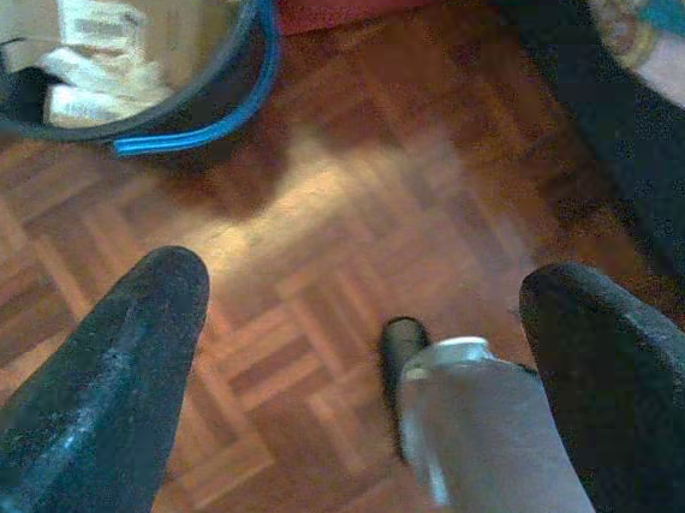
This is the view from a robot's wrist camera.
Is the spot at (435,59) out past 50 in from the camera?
no

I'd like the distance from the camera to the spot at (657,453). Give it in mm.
64 mm

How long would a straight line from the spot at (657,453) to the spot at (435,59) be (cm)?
66.0 cm

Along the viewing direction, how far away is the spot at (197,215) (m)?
0.653 m

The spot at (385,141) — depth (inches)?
25.6 in

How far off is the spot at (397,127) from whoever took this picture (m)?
0.651 m

